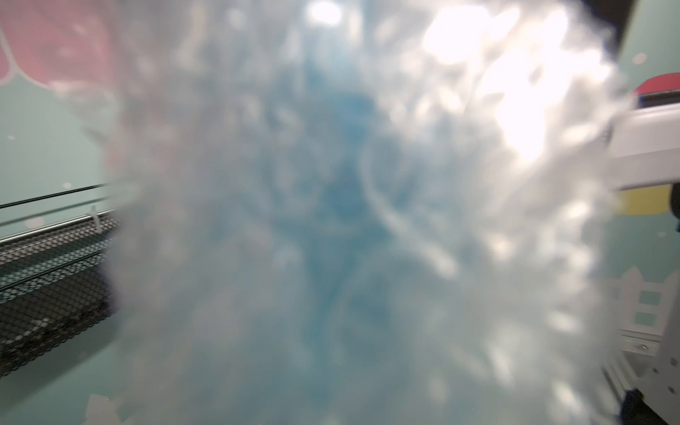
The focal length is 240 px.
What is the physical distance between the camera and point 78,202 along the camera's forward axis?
39.3 cm

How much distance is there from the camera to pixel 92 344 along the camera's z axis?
0.409 metres

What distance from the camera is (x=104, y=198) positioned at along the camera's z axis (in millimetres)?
421

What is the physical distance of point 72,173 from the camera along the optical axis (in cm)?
39.1

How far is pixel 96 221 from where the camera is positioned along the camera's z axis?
1.257 ft

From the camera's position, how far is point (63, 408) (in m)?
0.379

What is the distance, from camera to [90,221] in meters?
0.381

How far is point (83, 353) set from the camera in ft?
1.311

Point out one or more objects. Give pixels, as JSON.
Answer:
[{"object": "translucent blue bottle", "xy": [330, 176]}]
